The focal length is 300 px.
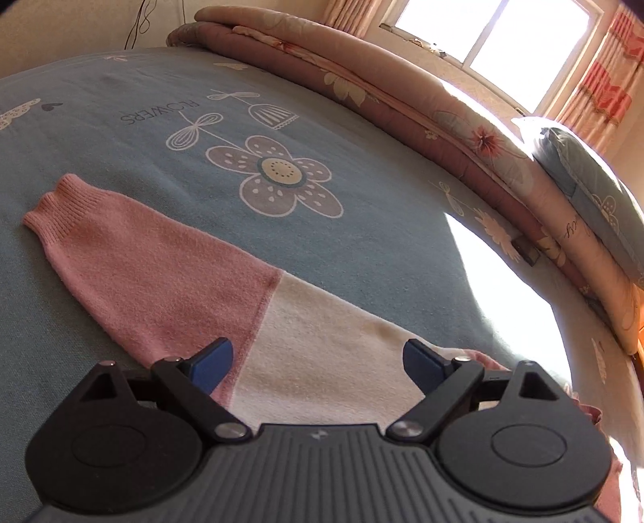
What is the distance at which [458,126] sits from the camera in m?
0.616

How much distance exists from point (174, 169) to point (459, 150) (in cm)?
67.0

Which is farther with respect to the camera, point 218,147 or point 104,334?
point 218,147

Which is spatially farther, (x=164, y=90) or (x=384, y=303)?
(x=164, y=90)

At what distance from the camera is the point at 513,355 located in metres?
0.299

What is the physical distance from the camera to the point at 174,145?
0.981 ft

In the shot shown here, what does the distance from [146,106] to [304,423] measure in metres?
0.447

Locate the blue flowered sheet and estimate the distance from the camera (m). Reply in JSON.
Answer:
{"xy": [281, 177], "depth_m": 0.338}

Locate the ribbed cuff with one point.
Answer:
(52, 205)

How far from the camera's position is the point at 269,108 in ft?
1.568

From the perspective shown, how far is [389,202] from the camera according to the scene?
40.8cm

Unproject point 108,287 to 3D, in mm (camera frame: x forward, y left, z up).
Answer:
(161, 138, -10)

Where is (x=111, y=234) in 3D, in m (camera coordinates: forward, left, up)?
(0.186, 0.157, 0.028)

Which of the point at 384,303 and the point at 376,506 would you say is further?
the point at 384,303

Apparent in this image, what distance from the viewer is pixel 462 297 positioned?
0.325 metres

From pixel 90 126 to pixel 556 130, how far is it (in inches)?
37.03

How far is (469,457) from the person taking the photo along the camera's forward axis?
0.047 meters

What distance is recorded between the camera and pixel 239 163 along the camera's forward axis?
1.070ft

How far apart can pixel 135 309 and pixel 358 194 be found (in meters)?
0.307
